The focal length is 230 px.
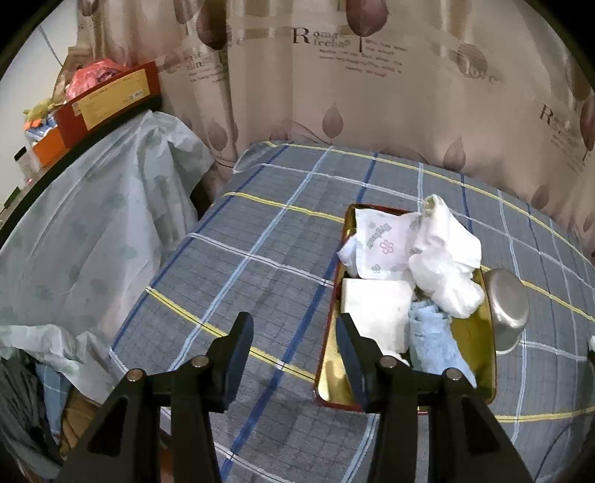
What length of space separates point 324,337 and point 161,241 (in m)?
0.685

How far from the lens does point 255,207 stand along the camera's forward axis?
0.362m

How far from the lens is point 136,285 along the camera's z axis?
1.928ft

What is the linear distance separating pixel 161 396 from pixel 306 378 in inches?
6.42

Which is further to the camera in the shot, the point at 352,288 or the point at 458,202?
the point at 458,202

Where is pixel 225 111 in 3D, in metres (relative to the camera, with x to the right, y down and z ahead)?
(-0.151, -0.323, 0.419)

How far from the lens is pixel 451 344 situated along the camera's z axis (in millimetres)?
166

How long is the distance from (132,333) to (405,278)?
0.325 meters

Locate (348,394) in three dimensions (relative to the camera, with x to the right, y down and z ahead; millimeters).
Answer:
(42, 106, 148)

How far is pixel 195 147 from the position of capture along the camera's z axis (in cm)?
63.9

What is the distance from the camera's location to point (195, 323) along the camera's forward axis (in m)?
0.239

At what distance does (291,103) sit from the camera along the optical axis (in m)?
0.454

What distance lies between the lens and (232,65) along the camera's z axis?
0.326 m

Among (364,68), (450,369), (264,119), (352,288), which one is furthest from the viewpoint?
(264,119)

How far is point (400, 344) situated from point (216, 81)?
1.822 ft

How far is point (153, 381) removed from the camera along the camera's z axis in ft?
0.218

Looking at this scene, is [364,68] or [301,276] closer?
[301,276]

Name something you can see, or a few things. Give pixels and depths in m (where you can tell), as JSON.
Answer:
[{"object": "light blue towel", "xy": [433, 344], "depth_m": 0.161}, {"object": "printed white packet", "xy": [383, 247], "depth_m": 0.210}, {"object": "steel bowl", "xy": [506, 308]}]
